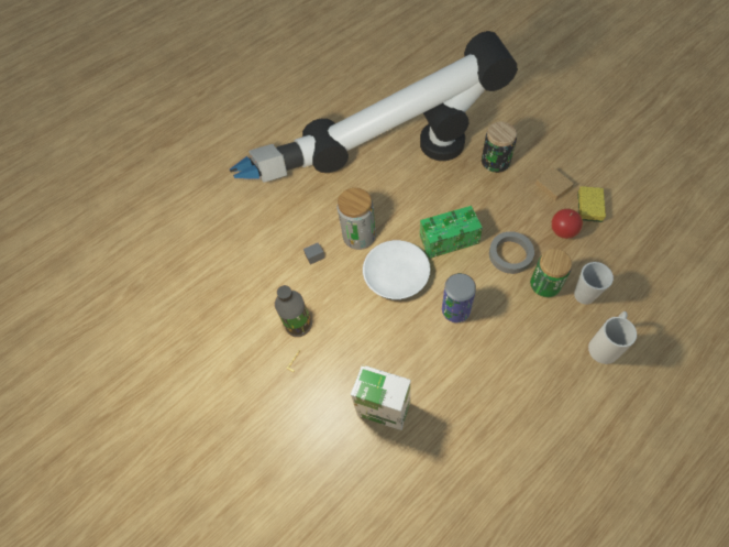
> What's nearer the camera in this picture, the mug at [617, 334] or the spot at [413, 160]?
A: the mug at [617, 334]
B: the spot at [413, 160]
A: the mug at [617, 334]
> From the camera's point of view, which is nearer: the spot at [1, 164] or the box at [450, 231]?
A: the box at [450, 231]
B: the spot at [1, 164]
A: the box at [450, 231]
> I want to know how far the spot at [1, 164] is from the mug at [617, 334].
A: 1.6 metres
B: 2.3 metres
A: 1.6 metres
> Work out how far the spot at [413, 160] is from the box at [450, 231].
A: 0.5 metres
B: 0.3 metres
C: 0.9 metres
B: 0.3 metres
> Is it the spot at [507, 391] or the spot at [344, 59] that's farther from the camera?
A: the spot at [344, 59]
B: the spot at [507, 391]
A: the spot at [344, 59]
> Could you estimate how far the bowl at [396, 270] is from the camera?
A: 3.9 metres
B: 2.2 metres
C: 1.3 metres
C: 1.3 metres
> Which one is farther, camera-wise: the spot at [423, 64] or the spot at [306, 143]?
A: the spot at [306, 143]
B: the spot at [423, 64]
B: the spot at [423, 64]
